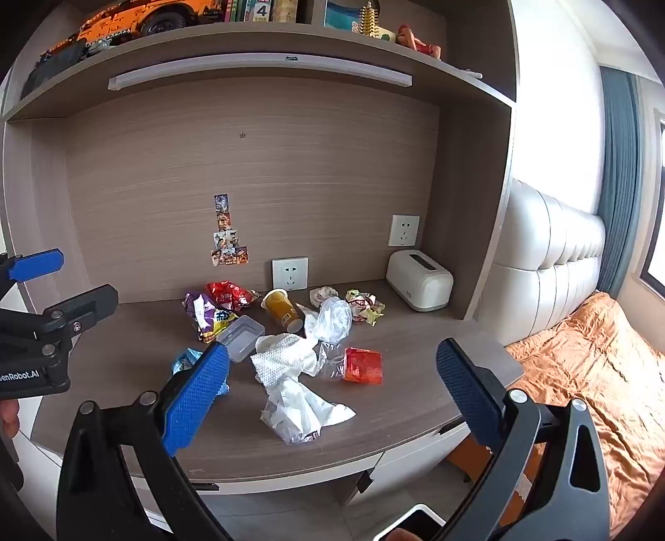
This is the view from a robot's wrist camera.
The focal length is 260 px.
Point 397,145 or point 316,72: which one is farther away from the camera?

point 397,145

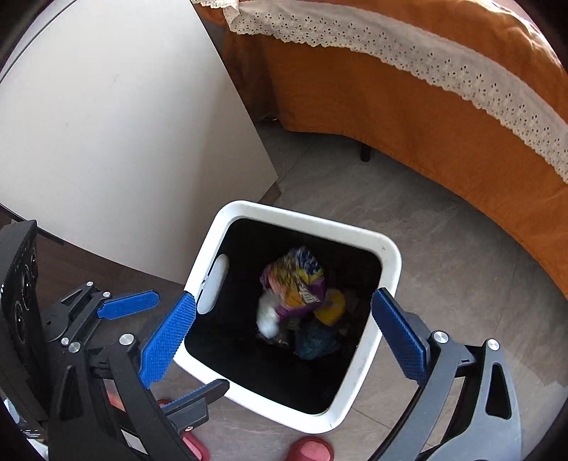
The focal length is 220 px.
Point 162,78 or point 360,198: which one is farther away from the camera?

point 360,198

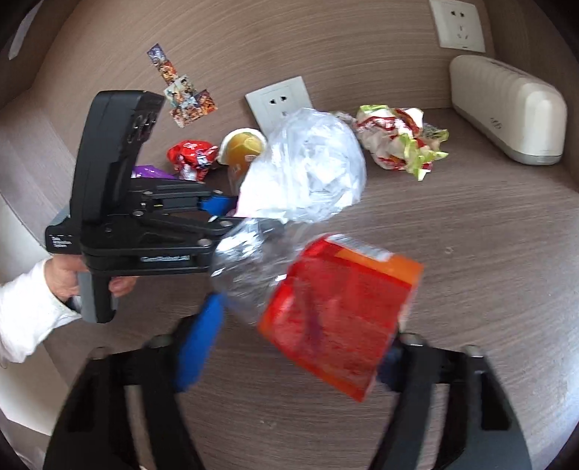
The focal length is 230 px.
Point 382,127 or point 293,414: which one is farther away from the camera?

point 382,127

